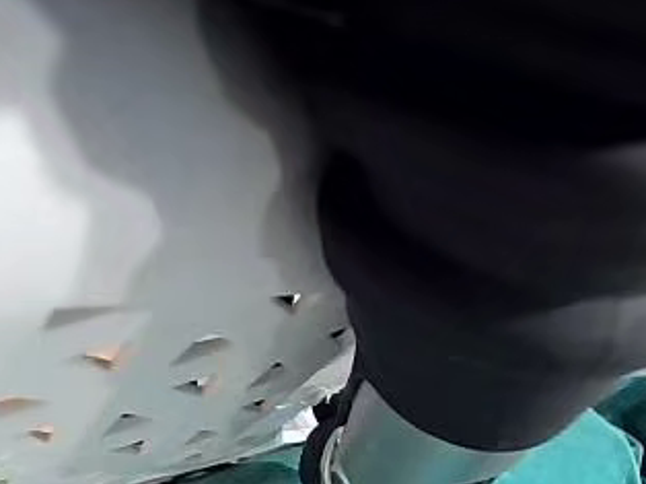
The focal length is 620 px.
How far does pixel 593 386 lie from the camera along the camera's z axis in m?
0.071

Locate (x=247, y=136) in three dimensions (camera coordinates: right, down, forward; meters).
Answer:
(-0.007, -0.010, 0.061)

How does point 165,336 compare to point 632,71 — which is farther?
point 165,336

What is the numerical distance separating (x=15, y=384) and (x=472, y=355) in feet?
0.187

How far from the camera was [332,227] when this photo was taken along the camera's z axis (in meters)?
0.072

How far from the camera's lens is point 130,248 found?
0.205 feet

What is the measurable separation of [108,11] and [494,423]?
6.1 centimetres

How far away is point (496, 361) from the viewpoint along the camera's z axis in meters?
0.069

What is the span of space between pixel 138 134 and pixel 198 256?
0.053 feet

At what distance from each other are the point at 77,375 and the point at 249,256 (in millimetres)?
31

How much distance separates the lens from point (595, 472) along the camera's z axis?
169mm

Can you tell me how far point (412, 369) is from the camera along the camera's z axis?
7.6cm

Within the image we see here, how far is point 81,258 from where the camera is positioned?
0.200ft

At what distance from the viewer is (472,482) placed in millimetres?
91

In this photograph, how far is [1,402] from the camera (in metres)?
0.080

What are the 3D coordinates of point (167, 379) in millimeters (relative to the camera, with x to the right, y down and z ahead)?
(-23, 20, 90)

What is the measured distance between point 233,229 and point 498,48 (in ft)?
0.102

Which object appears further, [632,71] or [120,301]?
[120,301]

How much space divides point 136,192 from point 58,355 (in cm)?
3.0

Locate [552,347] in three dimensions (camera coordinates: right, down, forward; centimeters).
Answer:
(2.4, 1.1, 6.5)
